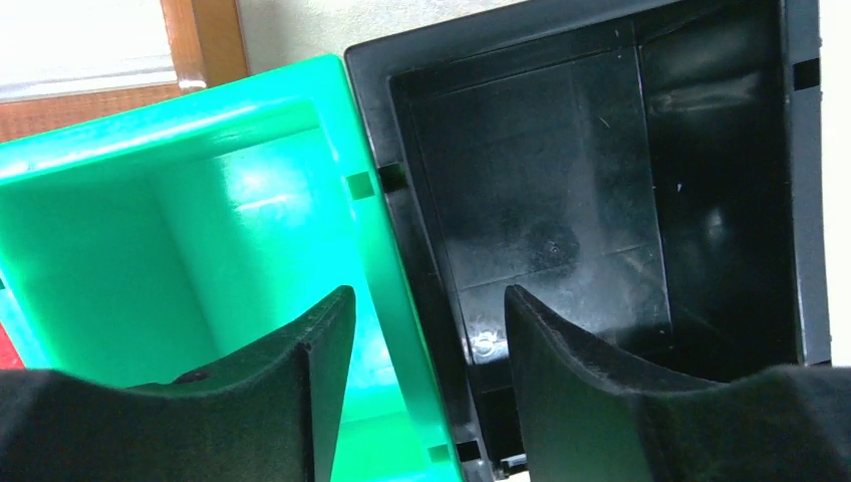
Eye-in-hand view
To keep a napkin apart from the green bin near 193,211, which side of the photo, left or right, should it be placed on?
A. left
B. right
Answer: B. right
Where would you grab the green bin near 193,211, its left or right side, to pull it out toward the nearest side edge of the image?
A. right
B. left
Answer: B. left
